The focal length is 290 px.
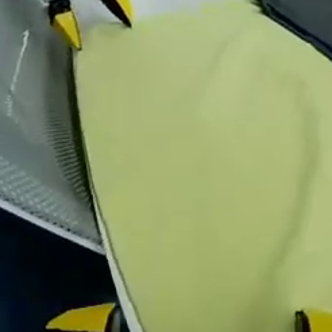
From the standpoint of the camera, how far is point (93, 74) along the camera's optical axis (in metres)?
0.264

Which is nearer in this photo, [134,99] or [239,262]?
[239,262]

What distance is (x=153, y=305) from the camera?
0.132 metres

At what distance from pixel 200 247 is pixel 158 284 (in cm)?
2.9

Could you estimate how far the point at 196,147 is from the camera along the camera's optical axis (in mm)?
185

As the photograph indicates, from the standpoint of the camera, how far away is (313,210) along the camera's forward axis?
0.474 ft

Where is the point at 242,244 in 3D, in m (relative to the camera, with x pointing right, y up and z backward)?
(0.039, -0.041, -0.141)

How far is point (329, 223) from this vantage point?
137 mm

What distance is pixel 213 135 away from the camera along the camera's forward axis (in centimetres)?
18.8

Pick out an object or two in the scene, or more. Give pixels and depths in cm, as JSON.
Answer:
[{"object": "garment", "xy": [246, 126], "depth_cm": 18.8}]

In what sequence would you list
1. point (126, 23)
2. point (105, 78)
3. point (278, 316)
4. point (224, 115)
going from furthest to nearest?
point (126, 23) > point (105, 78) > point (224, 115) > point (278, 316)

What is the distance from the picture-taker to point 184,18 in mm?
318

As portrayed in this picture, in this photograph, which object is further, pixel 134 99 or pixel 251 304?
pixel 134 99

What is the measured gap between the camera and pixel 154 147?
0.630 feet

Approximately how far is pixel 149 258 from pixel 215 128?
0.314 ft

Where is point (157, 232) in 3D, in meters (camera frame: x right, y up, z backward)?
(-0.005, -0.037, -0.156)

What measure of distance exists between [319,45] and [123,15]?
227 millimetres
